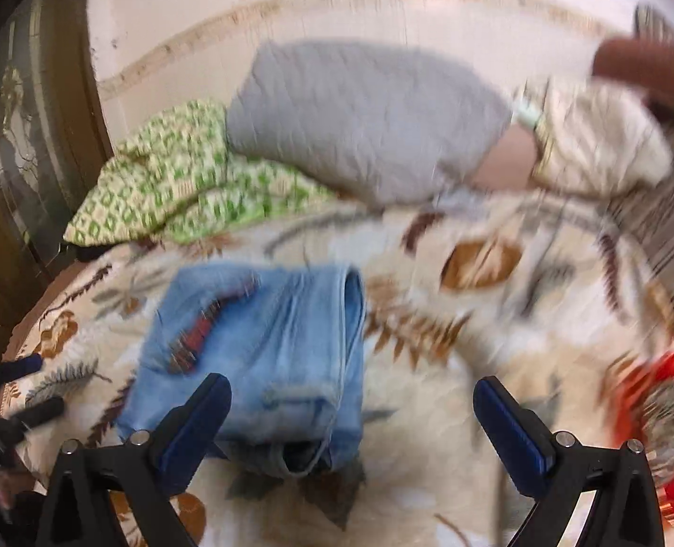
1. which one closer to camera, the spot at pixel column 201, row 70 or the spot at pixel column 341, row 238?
the spot at pixel column 341, row 238
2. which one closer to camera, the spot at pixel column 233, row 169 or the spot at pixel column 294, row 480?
the spot at pixel column 294, row 480
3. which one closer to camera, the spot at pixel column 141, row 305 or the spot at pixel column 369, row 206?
the spot at pixel column 141, row 305
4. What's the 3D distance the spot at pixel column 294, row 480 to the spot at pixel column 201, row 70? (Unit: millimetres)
roughly 1140 millimeters
